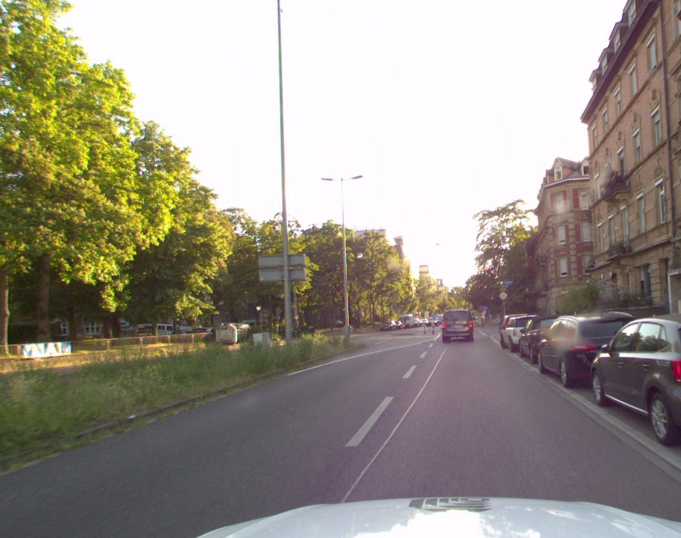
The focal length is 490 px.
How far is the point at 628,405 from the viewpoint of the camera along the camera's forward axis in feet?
19.3

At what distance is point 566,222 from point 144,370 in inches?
1949

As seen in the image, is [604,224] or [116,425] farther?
[604,224]

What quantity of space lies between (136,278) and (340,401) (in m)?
30.1

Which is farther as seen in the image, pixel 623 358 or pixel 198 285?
pixel 198 285

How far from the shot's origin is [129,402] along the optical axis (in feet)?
28.5

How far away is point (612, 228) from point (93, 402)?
31184 millimetres

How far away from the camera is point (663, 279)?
2168 centimetres

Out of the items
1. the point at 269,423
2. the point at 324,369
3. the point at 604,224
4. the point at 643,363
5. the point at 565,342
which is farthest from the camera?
the point at 604,224

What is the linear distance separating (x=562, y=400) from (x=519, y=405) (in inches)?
34.8

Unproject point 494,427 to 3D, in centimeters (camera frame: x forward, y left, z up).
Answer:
(630, -212, -213)

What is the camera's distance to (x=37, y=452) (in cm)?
645

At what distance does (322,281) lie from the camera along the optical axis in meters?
64.9

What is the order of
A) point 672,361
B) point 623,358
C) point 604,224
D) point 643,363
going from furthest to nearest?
point 604,224, point 623,358, point 643,363, point 672,361

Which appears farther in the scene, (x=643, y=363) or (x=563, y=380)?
(x=563, y=380)

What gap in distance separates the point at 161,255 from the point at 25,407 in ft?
97.9

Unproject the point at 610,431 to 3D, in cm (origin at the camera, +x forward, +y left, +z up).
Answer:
(570, -350, -207)

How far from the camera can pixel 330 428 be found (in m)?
7.00

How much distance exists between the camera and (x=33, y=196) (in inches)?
1002

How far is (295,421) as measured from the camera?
7630 mm

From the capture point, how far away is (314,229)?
68618mm

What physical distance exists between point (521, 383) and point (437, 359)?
7030 millimetres

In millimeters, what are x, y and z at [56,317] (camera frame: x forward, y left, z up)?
(40132, 19526, -3634)
